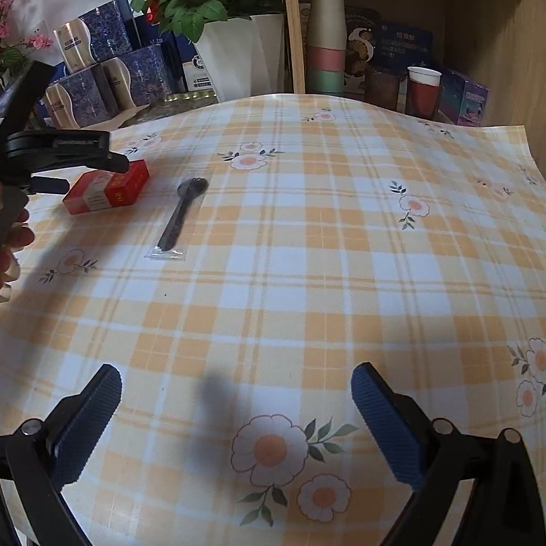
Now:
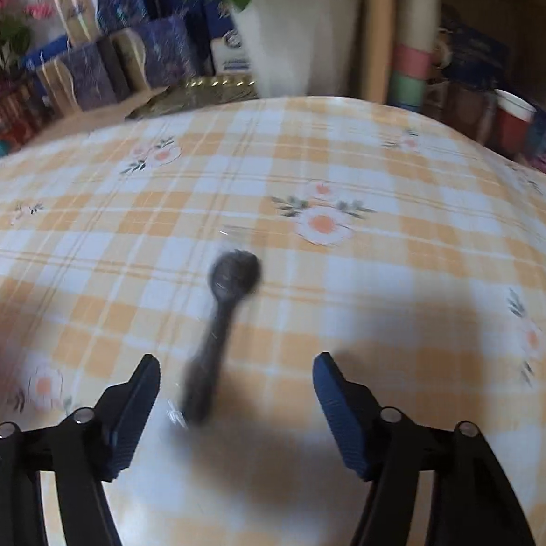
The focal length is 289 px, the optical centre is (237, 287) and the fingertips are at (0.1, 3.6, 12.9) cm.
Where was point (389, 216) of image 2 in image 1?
[295, 153]
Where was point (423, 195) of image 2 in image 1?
[325, 141]
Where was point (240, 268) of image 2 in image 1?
[195, 182]
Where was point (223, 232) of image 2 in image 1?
[187, 172]
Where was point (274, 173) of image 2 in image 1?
[221, 142]
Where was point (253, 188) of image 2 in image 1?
[207, 150]
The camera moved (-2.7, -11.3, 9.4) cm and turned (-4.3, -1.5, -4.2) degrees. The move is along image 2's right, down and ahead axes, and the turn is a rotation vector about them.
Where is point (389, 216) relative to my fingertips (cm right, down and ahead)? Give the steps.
Match in image 1: (295, 153)
Lens distortion: too large to triangulate
Estimated depth ≈ 18.3 cm
Right of the camera ≈ 11.0 cm
Down from the camera ≈ -5.1 cm
Offset = (right, down, depth) - fingertips = (11.0, -5.1, 18.3) - (0.1, 3.6, 12.9) = (10.9, -8.7, 5.4) cm
Between the fingers? no
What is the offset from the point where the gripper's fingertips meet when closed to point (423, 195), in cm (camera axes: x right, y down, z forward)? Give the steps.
Match in image 1: (325, 141)
Lens distortion: too large to triangulate
Estimated depth ≈ 19.4 cm
Right of the camera ≈ 15.5 cm
Down from the camera ≈ -7.7 cm
Offset = (right, down, depth) - fingertips = (15.5, -7.7, 19.4) - (0.1, 3.6, 12.9) = (15.4, -11.3, 6.5) cm
Between the fingers? no
